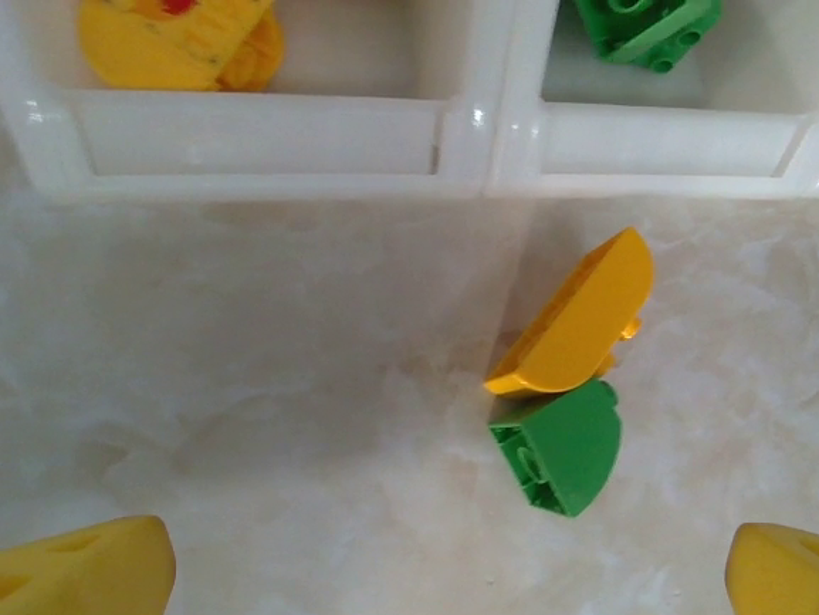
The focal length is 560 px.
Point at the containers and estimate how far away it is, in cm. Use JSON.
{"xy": [270, 135], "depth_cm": 14.3}
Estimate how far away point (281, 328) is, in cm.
17.9
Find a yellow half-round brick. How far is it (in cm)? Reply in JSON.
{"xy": [574, 320], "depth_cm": 16.8}
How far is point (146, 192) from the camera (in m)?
0.143
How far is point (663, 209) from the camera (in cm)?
21.8
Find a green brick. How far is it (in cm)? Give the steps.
Location: (558, 446)
Endpoints: (549, 396), (578, 515)
Size in pixels = √((578 − 549)² + (515 − 396)²) = 122 px
Actual size ≈ 3.5 cm
Distance = focal length × actual size / size in pixels = 560 × 3.5 / 122 = 16.1 cm
